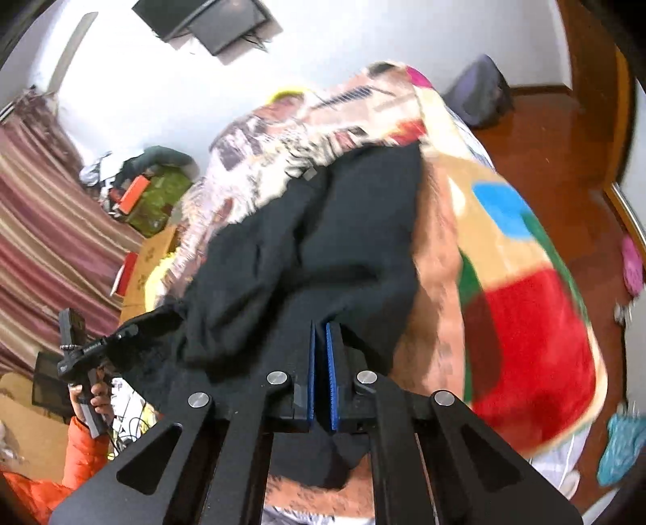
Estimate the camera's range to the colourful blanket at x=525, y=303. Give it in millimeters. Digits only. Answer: 164
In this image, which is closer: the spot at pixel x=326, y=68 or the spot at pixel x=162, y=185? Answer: spot at pixel x=326, y=68
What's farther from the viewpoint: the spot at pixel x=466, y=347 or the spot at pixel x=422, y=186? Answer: spot at pixel x=422, y=186
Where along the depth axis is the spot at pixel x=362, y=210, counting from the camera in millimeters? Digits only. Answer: 265
